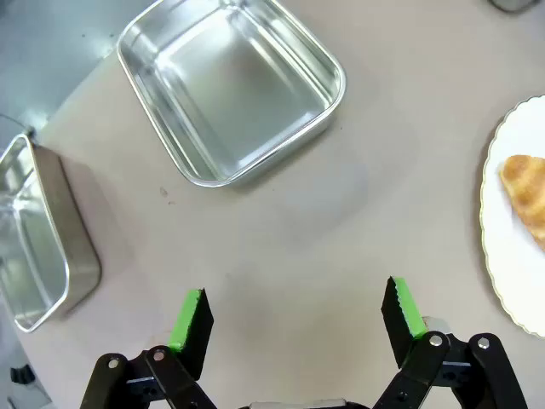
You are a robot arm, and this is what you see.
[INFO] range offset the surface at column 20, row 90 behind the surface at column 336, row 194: 35 in
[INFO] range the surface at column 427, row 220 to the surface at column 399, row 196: 1 in
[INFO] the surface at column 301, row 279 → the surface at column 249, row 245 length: 2 in
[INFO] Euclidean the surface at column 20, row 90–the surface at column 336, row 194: 68 in
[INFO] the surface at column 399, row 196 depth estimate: 9 in
